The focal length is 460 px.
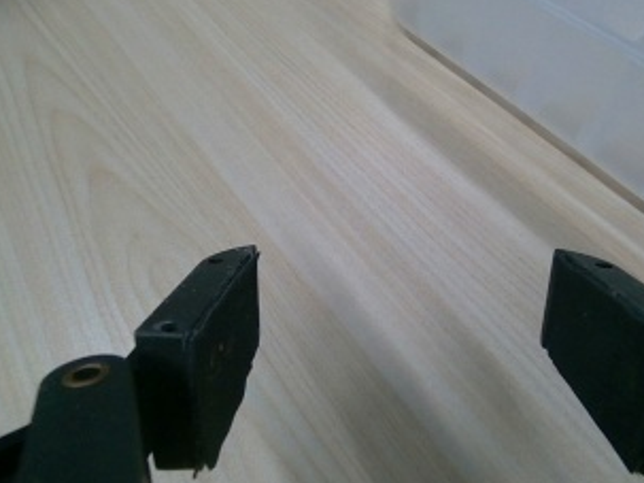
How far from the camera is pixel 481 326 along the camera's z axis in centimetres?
13.0

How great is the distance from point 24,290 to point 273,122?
10.3 centimetres

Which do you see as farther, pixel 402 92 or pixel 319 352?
pixel 402 92

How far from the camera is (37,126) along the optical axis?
19.7cm

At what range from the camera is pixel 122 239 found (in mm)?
164

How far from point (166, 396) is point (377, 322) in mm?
79

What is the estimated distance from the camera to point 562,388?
11.9 cm

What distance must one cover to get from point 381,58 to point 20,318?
0.159 m

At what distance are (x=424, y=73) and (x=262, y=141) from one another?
0.068 meters

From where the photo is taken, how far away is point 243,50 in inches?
7.87

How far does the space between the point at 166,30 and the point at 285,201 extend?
11.3 centimetres

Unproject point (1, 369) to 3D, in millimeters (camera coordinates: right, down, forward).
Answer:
(-98, 39, 148)

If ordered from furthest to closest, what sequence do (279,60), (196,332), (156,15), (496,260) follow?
(156,15)
(279,60)
(496,260)
(196,332)

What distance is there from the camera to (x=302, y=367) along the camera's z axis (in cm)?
13.3

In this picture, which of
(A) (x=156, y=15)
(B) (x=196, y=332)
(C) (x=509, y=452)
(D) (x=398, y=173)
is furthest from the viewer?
(A) (x=156, y=15)

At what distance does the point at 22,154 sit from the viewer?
0.626ft

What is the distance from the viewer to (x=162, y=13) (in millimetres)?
221

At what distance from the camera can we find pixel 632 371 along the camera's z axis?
0.068 meters

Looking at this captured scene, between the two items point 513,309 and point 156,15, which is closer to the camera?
point 513,309

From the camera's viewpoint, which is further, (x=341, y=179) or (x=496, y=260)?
(x=341, y=179)

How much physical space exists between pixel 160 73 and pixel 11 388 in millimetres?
130

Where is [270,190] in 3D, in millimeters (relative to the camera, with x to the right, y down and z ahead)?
(-17, -18, 163)

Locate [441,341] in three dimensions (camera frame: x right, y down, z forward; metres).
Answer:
(0.034, 0.029, 0.130)
